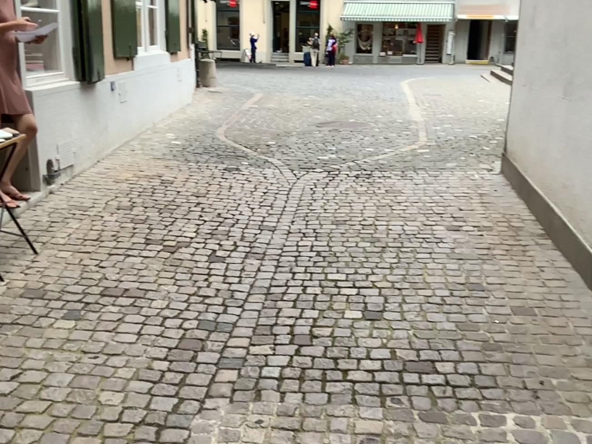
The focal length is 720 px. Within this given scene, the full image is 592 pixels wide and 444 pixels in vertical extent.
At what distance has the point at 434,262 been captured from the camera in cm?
408

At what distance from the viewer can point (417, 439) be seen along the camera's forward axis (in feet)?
7.87

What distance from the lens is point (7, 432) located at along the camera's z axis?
7.88ft

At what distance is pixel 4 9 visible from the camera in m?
4.47

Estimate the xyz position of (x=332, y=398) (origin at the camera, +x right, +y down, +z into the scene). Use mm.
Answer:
(135, 652, 2657)

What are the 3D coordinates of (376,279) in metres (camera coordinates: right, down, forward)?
(0.43, 0.30, 3.84)

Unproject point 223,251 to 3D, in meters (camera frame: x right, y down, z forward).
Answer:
(-0.43, 0.18, 4.24)

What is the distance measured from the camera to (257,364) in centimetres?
292

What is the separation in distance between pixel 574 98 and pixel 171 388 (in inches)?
111

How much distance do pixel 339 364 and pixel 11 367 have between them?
1296mm

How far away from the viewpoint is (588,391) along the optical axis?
269cm

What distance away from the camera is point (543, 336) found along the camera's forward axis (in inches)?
124

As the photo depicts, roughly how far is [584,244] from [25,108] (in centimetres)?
353

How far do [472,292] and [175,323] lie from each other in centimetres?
148

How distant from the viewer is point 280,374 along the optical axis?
2.84 meters

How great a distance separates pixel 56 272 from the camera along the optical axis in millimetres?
3811
